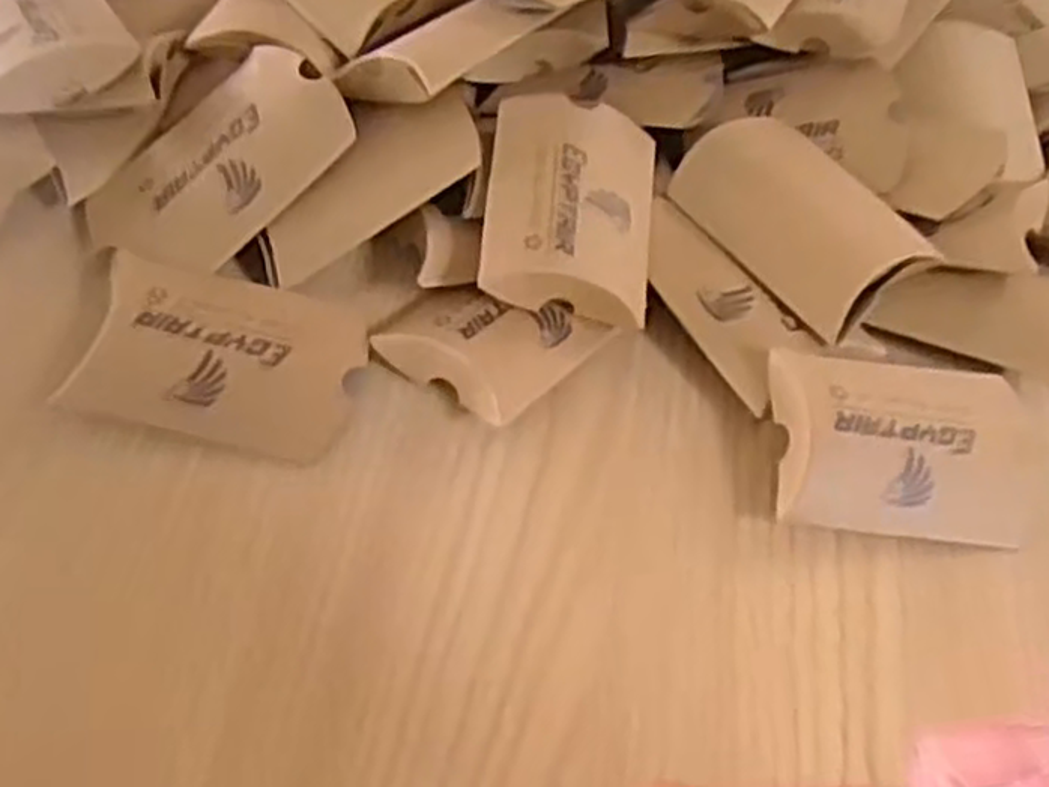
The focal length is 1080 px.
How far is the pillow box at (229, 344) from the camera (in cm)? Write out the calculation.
Opposite edges: (84, 352), (348, 417)
Physical span ≈ 8.6 cm
Apparent span = sqrt((348 - 84)^2 + (417 - 352)^2) = 272 px
Distance = focal length * physical span / apparent span = 1080 * 8.6 / 272 = 34.1 cm
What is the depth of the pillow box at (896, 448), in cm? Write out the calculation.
Opposite edges: (775, 422), (1023, 454)
Physical span ≈ 7.8 cm
Apparent span = sqrt((1023 - 775)^2 + (454 - 422)^2) = 250 px
Distance = focal length * physical span / apparent span = 1080 * 7.8 / 250 = 33.7 cm
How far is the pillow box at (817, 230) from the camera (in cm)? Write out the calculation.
Opposite edges: (702, 134), (868, 288)
Physical span ≈ 7.8 cm
Apparent span = sqrt((868 - 702)^2 + (288 - 134)^2) = 226 px
Distance = focal length * physical span / apparent span = 1080 * 7.8 / 226 = 37.3 cm
